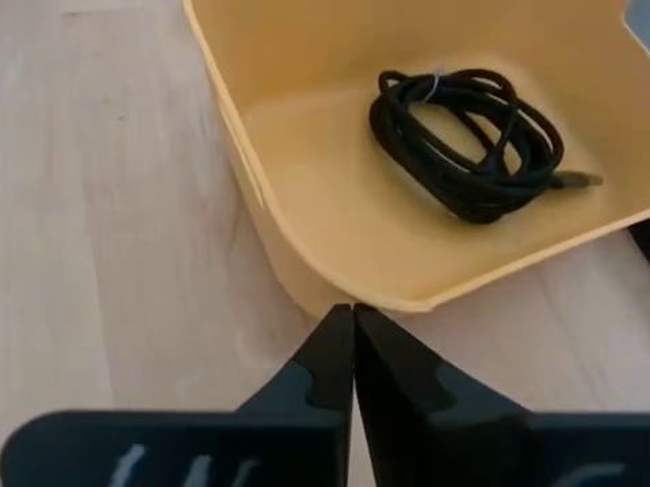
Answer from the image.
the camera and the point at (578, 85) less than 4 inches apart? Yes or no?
No.
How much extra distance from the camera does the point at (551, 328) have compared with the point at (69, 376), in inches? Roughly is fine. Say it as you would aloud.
Two inches.
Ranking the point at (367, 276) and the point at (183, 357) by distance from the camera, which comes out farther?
The point at (367, 276).
